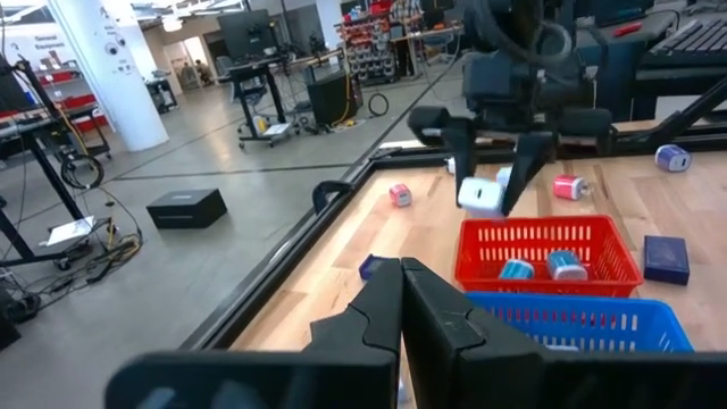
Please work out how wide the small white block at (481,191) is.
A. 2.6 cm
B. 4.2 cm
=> B
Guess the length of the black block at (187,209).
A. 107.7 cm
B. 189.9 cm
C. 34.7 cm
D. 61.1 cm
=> D
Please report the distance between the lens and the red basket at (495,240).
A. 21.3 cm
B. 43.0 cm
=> B
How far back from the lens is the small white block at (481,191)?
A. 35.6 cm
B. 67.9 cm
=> A
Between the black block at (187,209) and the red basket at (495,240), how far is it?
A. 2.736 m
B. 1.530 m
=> A
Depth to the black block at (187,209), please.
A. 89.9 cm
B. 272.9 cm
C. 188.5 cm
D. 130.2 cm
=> B
